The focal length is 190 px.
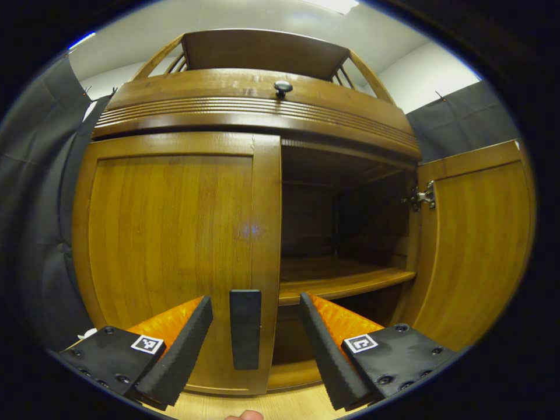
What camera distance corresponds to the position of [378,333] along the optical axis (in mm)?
68

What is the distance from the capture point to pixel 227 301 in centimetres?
17.9

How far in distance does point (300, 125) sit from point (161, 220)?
0.217 meters

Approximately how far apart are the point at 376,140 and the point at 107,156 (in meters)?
0.393

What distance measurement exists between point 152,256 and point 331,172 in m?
0.361

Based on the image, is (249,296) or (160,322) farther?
(249,296)

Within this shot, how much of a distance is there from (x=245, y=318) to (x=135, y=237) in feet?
0.521

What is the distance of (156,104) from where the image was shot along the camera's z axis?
0.601 feet

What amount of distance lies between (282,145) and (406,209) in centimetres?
28.2

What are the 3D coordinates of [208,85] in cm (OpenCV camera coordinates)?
(-9.7, -21.3, 20.4)

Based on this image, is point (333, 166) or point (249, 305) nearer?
point (249, 305)

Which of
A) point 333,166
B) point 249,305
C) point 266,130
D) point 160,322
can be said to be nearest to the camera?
point 160,322

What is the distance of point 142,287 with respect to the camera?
0.515 ft

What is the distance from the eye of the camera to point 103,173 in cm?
15.3

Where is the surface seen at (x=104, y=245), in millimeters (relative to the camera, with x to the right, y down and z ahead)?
(-209, 49, 147)

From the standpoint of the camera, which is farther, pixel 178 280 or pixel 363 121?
pixel 363 121

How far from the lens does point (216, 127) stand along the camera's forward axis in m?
0.201

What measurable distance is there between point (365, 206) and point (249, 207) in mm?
372

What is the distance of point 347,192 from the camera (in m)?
0.550

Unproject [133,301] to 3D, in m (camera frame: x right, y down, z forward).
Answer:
(-0.175, 0.131, 0.150)

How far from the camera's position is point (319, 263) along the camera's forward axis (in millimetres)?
449

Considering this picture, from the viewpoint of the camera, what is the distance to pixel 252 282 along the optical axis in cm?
19.0

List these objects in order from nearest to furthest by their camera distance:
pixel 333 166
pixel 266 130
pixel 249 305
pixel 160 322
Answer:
pixel 160 322 < pixel 249 305 < pixel 266 130 < pixel 333 166
